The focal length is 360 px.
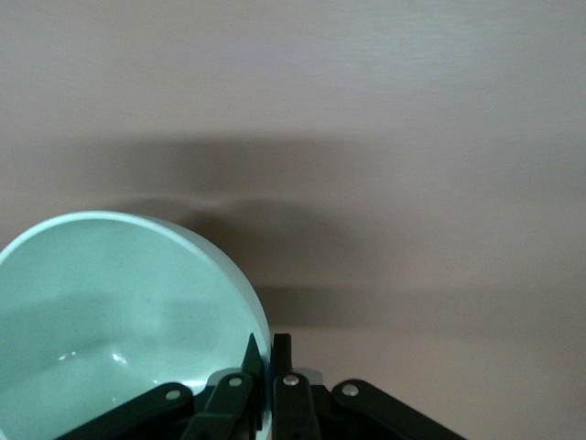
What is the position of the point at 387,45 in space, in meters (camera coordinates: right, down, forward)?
(0.044, -0.084, 0.168)

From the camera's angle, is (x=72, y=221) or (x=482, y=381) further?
(x=482, y=381)

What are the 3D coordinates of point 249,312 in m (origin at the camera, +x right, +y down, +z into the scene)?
(-0.018, 0.035, 0.136)

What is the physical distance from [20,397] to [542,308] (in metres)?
0.272

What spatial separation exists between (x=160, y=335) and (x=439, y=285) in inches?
6.29

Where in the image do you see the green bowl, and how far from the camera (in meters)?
(138, 313), 0.189 meters

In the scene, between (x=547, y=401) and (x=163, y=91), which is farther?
(x=547, y=401)

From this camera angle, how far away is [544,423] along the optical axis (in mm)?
230

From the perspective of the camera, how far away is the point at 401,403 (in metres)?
0.104

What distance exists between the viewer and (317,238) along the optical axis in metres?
0.201

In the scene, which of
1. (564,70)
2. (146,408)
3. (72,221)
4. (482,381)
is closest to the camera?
(146,408)

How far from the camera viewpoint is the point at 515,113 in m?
0.173

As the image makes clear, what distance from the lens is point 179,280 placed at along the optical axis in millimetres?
184

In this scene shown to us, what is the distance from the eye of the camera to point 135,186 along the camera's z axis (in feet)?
0.652

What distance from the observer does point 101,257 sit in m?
0.170

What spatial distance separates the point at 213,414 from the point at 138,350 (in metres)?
0.120

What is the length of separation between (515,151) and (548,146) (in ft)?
0.054

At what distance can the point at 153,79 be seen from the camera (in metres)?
0.180
